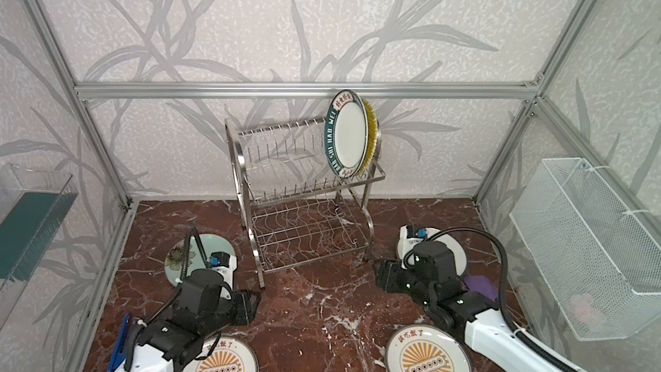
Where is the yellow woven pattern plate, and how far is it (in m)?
(375, 141), 0.808 m
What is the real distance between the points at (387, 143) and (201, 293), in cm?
78.2
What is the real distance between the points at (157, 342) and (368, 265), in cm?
67.7
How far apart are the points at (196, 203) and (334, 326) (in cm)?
60.7
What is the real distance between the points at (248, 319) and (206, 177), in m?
0.64
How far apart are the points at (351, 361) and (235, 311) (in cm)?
34.6
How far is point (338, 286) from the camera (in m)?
1.03
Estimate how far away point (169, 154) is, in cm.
115.0
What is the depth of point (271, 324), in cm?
95.7
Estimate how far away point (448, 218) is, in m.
1.20
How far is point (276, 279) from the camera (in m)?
1.04
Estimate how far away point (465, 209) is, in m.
1.23
